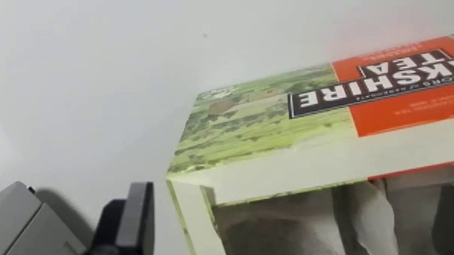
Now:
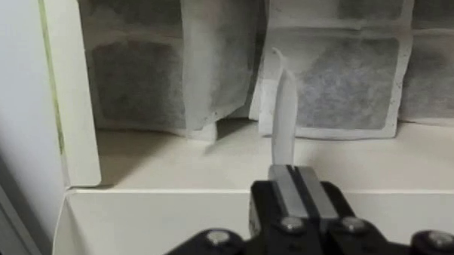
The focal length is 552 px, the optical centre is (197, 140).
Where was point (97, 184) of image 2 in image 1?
out of view
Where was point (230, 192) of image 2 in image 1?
out of view
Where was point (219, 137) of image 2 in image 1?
out of view
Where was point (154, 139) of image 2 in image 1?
out of view
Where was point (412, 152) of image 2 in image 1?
out of view
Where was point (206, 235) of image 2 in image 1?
on the gripper
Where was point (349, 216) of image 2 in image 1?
on the gripper
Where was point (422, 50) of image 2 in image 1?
out of view
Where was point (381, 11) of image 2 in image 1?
out of view
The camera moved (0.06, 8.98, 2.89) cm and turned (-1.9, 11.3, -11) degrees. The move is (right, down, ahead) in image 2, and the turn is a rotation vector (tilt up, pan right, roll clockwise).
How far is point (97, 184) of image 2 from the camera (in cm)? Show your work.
In image 1: out of view, so can't triangulate
Depth by eye ≈ 28.0 cm
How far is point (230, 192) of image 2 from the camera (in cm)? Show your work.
In image 1: out of view, so can't triangulate
Depth by eye ≈ 27.6 cm
